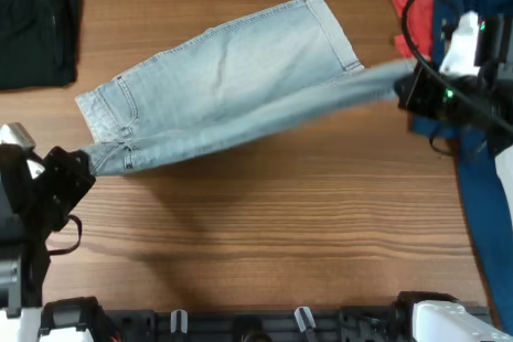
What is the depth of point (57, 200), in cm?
60.2
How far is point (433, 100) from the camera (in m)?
0.617
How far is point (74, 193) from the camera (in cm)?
63.8
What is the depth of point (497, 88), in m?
0.491
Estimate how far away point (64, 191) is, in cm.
61.9
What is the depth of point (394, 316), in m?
0.715
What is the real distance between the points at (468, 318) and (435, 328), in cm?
4.2
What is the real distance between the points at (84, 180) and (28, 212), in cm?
8.7
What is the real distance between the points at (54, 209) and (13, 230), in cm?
7.5
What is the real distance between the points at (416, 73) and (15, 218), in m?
0.489
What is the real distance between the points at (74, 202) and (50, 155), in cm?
7.1
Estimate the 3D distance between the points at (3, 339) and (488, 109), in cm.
49.7
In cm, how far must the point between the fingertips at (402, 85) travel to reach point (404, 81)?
1.4
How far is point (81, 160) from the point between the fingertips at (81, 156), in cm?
1.8
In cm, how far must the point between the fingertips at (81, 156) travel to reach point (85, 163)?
2.4
